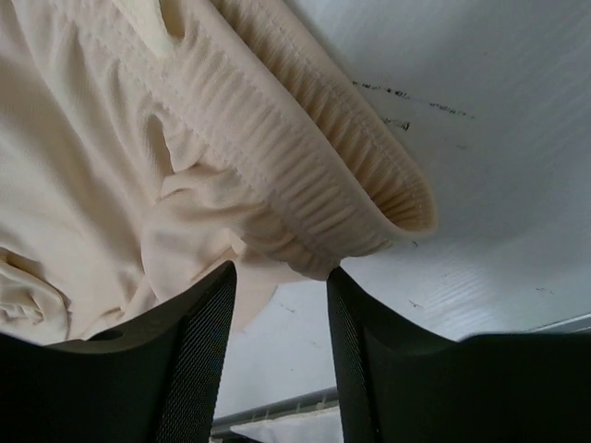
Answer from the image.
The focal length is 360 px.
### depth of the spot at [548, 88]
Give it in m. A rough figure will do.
0.09 m

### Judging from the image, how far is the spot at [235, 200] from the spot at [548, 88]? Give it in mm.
105 mm

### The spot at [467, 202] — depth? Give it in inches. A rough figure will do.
5 in

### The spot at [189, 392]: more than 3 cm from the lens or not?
Yes

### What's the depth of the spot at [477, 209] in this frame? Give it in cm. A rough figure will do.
12 cm

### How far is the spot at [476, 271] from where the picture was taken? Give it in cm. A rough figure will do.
15 cm

